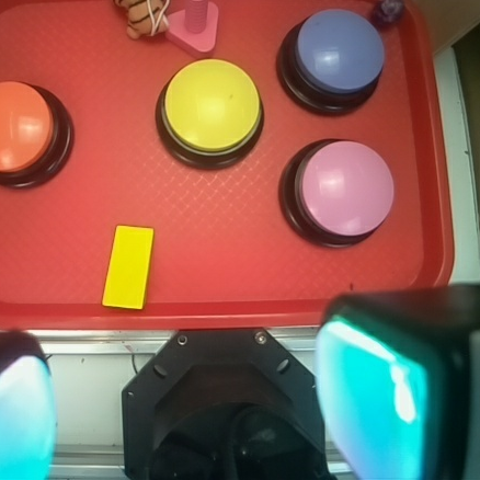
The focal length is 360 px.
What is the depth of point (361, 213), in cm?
26.3
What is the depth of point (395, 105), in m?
0.30
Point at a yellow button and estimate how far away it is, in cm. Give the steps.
Pixel: (213, 104)
Edges: (178, 72), (245, 138)
Apparent span = √((245 - 178)² + (138 - 72)²) = 94 px
Real span ≈ 7.2 cm
Distance = focal length · real span / apparent span = 360 · 7.2 / 94 = 27.6 cm
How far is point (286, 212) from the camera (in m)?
0.29
